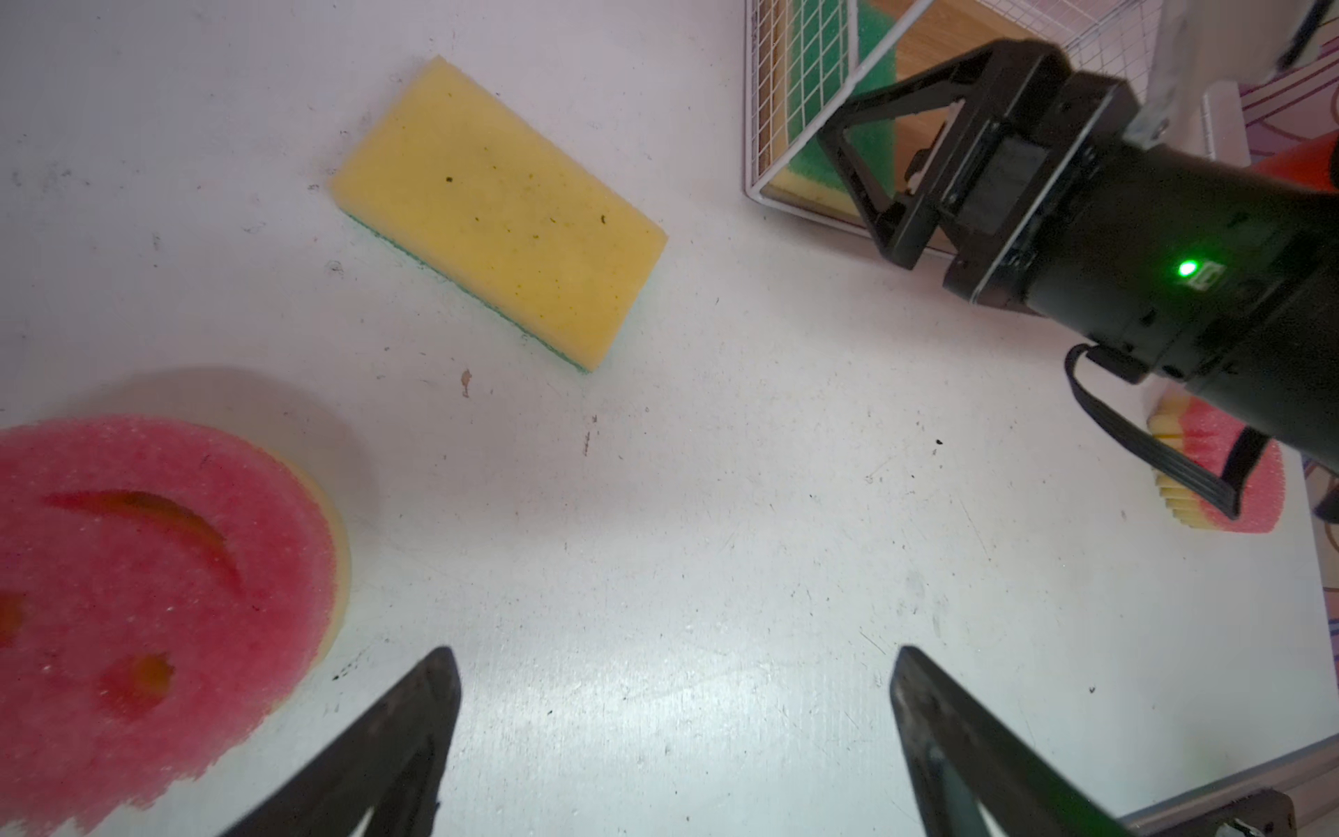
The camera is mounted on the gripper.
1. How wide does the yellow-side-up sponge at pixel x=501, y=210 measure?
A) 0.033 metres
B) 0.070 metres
B
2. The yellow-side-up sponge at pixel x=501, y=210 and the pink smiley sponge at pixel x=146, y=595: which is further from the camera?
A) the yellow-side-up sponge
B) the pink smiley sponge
A
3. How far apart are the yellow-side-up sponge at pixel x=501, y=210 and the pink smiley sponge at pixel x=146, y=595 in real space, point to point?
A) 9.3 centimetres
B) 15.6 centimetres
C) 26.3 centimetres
B
